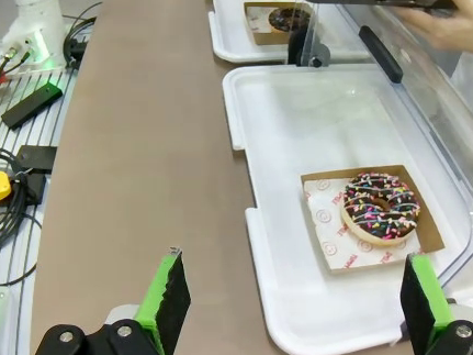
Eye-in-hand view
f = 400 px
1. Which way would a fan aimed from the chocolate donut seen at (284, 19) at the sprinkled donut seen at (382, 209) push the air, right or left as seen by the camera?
right
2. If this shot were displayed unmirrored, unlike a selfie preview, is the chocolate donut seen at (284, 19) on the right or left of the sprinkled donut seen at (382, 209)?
left
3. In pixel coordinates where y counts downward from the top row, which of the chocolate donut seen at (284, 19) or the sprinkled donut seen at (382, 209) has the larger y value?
the sprinkled donut
